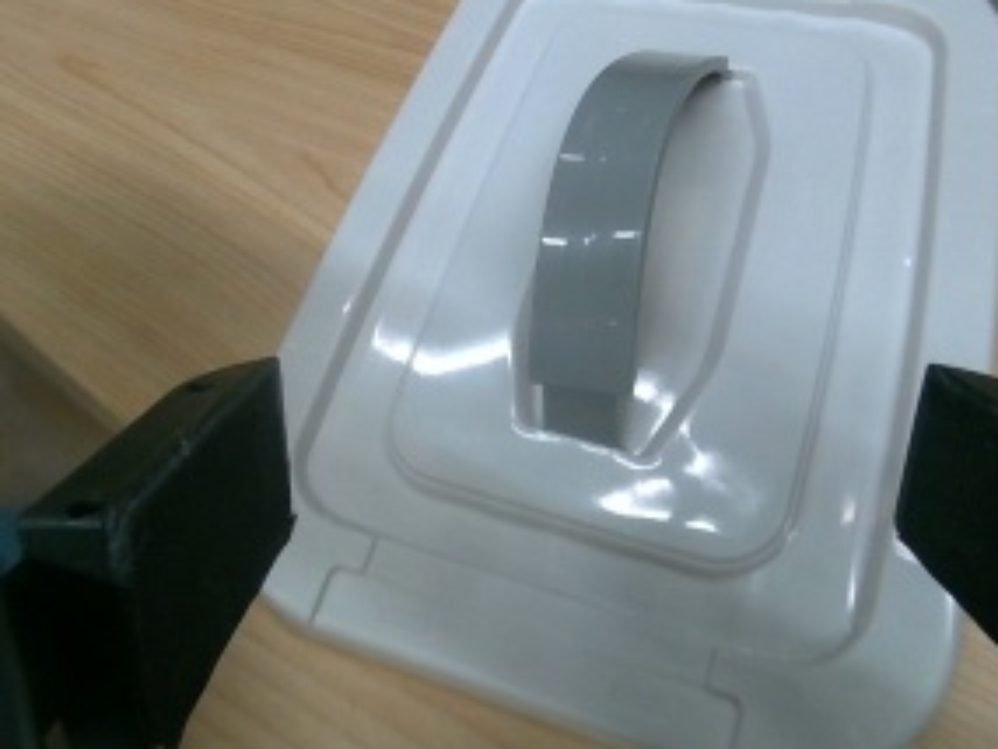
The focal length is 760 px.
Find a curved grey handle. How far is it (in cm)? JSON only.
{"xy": [604, 183], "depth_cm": 16.7}
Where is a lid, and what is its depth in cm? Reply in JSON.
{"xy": [646, 572], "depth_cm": 17.6}
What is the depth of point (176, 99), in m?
0.264
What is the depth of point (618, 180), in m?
0.166
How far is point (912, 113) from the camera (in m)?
0.216
